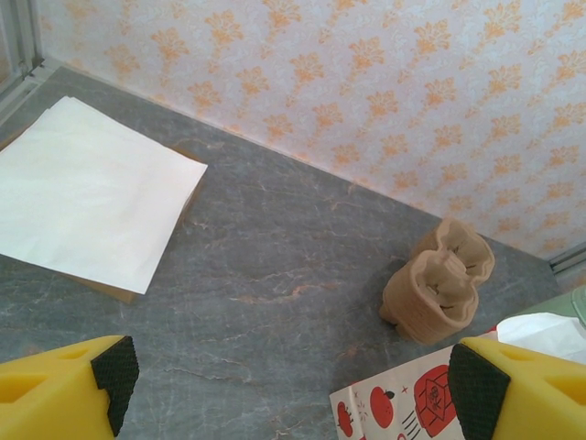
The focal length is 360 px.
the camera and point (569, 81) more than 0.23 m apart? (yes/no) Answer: yes
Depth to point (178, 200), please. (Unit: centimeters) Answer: The camera is 45.9 cm from point (178, 200).
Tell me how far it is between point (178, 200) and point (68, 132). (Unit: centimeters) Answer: About 16.1 cm apart.
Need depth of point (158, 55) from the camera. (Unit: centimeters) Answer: The camera is 58.8 cm from point (158, 55).
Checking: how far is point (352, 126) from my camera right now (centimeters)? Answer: About 65.9 cm from the camera.
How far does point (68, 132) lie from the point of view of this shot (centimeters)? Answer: Somewhere near 44.9 cm.
